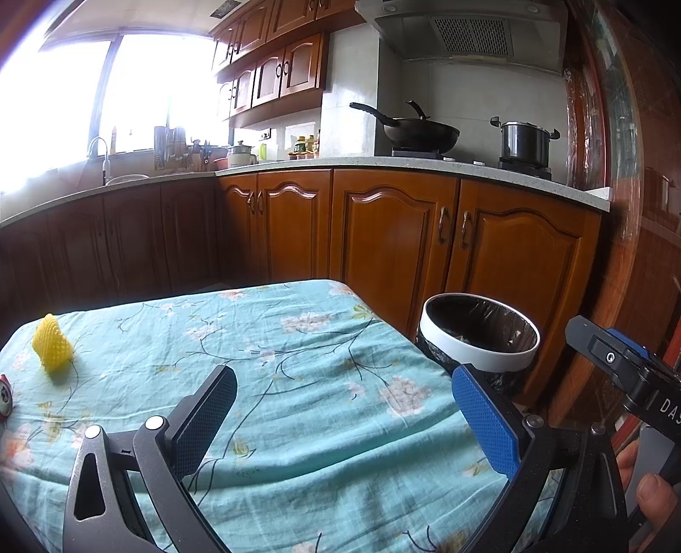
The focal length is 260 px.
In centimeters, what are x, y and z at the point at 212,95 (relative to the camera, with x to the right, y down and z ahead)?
(-109.9, -167.2, 159.1)

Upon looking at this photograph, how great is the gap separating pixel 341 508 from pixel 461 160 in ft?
4.643

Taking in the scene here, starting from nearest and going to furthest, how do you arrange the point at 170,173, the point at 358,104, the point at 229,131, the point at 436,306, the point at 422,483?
1. the point at 422,483
2. the point at 436,306
3. the point at 358,104
4. the point at 170,173
5. the point at 229,131

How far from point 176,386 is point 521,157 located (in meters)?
1.117

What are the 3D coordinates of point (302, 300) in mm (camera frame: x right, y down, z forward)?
(-70, 14, 467)

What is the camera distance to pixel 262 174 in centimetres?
113.2

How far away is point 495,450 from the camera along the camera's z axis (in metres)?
0.065

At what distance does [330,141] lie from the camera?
1.222 m

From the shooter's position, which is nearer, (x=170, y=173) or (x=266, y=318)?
(x=266, y=318)

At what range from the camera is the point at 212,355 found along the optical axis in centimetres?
30.4

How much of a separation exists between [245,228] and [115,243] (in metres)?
0.760

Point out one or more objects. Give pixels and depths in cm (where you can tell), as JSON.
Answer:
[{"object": "red can", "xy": [5, 398]}, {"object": "wok", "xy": [419, 130], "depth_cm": 84.7}, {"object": "white-rimmed trash bin", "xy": [481, 336], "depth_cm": 47.1}, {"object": "yellow foam fruit net", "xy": [52, 343]}, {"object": "teal floral tablecloth", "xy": [298, 353], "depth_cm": 32.3}, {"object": "pot", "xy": [526, 143], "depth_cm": 67.2}]

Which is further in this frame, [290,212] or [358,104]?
[290,212]

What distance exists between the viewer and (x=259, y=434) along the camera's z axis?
0.206 metres

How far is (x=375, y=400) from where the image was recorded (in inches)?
10.09

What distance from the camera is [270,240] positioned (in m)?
1.226

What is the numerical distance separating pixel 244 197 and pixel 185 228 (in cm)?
43.2

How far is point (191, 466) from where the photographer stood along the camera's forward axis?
0.061 m
